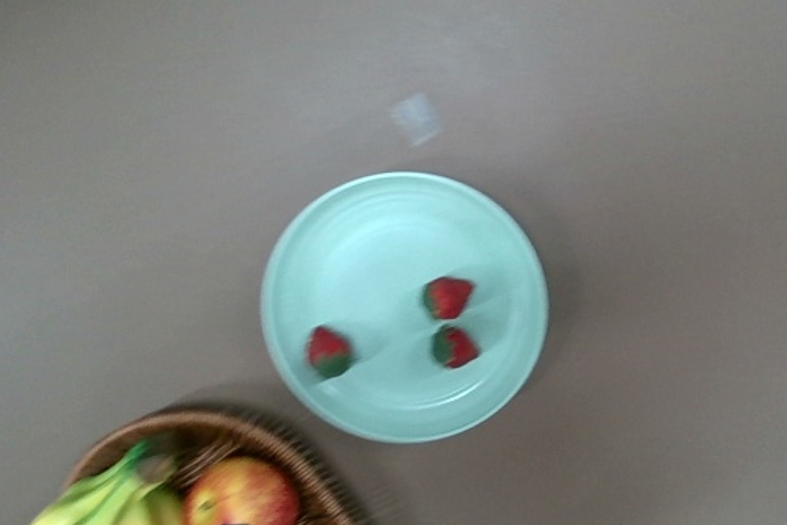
width of the mint-green plate? Roughly is fine. 20 centimetres.
1 centimetre of clearance, enough for the strawberry at pixel column 456, row 349? Yes or no? No.
